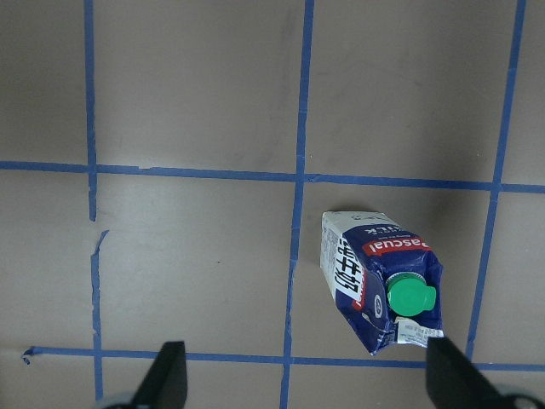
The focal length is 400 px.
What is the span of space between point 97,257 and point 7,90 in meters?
0.217

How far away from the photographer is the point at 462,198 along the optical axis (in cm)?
48.1

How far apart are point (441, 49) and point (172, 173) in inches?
13.39

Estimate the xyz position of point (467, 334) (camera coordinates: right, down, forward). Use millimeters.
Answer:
(251, 169, 515)

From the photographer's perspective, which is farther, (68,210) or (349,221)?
(68,210)

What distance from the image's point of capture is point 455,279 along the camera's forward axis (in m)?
0.500

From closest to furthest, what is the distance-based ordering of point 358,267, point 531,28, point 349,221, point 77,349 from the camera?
point 358,267, point 349,221, point 531,28, point 77,349

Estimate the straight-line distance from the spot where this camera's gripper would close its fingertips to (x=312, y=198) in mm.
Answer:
326

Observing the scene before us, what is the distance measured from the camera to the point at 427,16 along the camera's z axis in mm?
440

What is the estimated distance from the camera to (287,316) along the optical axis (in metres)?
0.506

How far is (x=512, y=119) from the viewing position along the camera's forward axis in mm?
463

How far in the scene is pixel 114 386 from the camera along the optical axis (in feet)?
1.711

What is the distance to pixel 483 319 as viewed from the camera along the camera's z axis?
1.677 feet

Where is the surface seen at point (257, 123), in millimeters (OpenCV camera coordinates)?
(-19, -95, 460)

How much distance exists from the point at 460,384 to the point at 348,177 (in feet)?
1.205

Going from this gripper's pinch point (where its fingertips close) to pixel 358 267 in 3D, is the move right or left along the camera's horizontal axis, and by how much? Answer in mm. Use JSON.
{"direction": "right", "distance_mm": 62}

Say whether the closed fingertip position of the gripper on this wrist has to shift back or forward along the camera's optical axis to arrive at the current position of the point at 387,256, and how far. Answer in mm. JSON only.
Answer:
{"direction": "forward", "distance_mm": 149}

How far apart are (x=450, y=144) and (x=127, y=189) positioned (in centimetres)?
38.8

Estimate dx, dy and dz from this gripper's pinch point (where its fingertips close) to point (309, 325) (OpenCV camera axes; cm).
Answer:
(3.3, 9.7, 34.9)

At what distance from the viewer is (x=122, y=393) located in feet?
1.717

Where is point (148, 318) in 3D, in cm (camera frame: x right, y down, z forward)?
(-16.0, 14.5, 50.4)

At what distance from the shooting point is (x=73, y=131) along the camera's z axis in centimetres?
45.9

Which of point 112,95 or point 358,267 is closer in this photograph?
point 358,267

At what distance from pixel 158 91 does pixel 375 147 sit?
0.852 ft

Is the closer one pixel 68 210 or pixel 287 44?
pixel 287 44

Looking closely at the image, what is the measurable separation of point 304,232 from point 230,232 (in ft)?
0.298

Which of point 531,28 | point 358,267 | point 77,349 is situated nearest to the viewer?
point 358,267
